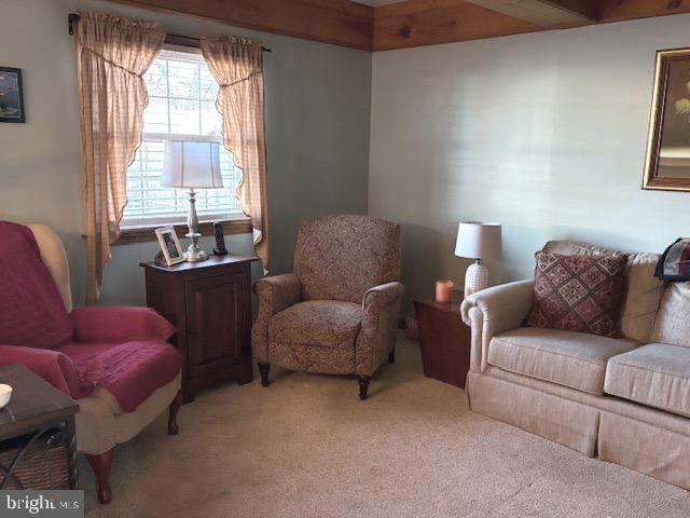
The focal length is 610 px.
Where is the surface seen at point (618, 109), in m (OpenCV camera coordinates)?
(1.56, -0.85, 3.50)

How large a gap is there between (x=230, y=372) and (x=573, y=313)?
1942 millimetres

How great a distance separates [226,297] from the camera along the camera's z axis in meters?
3.50

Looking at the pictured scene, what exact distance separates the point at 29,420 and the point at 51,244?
1410 millimetres

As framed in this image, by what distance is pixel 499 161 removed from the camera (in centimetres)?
408

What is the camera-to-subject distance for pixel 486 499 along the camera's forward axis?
2.52m

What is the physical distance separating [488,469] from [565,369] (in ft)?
1.97

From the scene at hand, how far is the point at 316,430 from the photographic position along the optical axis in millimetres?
3090

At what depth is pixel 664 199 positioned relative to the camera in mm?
3367

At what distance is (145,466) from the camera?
8.92 feet

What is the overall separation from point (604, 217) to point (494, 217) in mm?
742

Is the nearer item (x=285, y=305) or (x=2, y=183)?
(x=2, y=183)

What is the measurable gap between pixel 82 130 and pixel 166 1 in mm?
880

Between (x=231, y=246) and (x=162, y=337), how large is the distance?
3.87 feet

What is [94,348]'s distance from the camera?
9.18ft

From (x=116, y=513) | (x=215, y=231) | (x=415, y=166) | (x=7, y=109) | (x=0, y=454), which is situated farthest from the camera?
(x=415, y=166)

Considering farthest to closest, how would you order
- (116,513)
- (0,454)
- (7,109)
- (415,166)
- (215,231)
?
(415,166), (215,231), (7,109), (116,513), (0,454)

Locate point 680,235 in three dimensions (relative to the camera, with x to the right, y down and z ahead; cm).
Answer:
(183, -13, 333)

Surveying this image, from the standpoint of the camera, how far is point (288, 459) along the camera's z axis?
2.80 metres

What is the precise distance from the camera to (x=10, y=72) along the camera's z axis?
298cm

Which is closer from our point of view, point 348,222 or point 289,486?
point 289,486

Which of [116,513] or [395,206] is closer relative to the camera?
[116,513]

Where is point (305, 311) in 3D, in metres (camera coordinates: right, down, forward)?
(-0.23, 0.31, 3.63)
